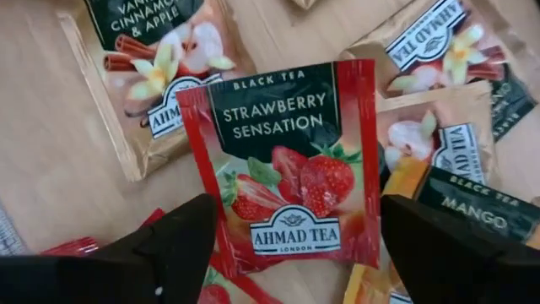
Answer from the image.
[request] In the image, which vertical direction moves the gripper toward the cinnamon-apple sachet @ [152, 68]?
[reply] up
[request] When the mango sachet @ [472, 207] is moved to the cinnamon-apple sachet @ [152, 68], does it go right or left in the photo?
[reply] left
[request] in this photo, which way does the red strawberry sachet @ [287, 169] have to slide to end up at the cinnamon-apple sachet @ [152, 68]: right or left?
[reply] left
[request] On screen, relative to the cinnamon-apple sachet @ [152, 68], is the mango sachet @ [472, 207] up or down?
[reply] down
